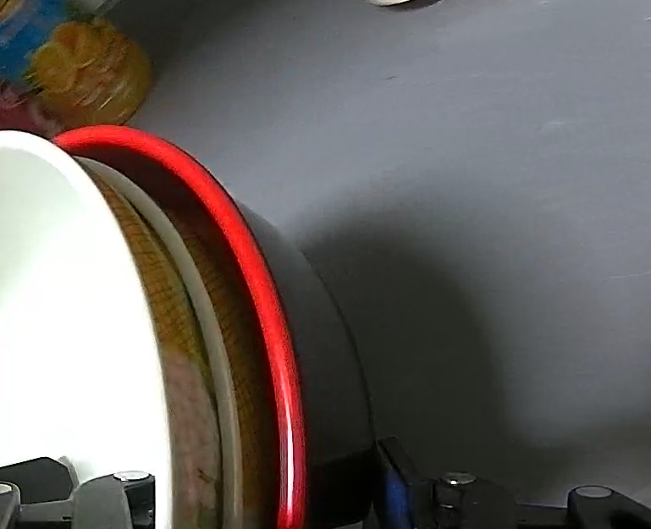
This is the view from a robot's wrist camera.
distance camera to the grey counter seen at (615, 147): 222 mm
